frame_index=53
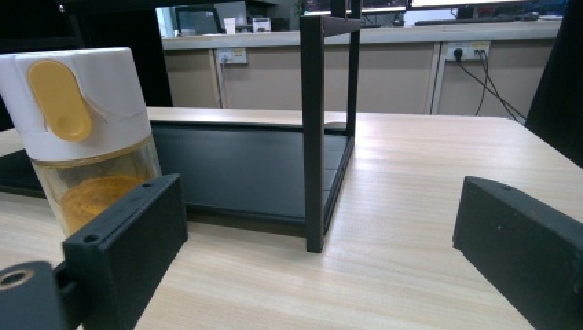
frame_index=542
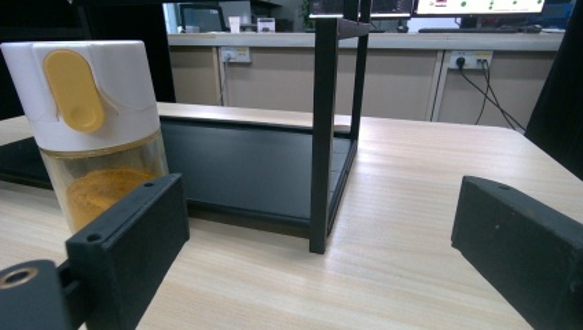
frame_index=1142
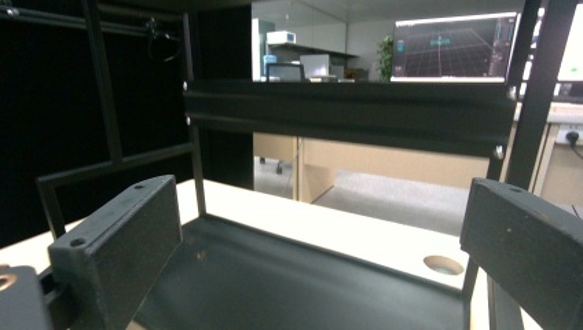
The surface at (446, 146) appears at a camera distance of 22.0 cm.
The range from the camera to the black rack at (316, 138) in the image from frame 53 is 19.0 cm.
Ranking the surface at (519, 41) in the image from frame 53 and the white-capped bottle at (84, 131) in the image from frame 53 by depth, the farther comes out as the surface at (519, 41) in the image from frame 53.
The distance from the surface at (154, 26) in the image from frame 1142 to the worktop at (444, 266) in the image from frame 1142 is 140.1 cm.
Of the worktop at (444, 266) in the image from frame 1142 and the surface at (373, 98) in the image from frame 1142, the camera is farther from the worktop at (444, 266) in the image from frame 1142.
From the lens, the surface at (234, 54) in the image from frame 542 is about 150.6 cm away.
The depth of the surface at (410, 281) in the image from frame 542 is 19.6 cm.
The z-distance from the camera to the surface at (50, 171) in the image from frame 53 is 16.1 cm.
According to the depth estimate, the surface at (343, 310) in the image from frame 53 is 17.4 cm from the camera.
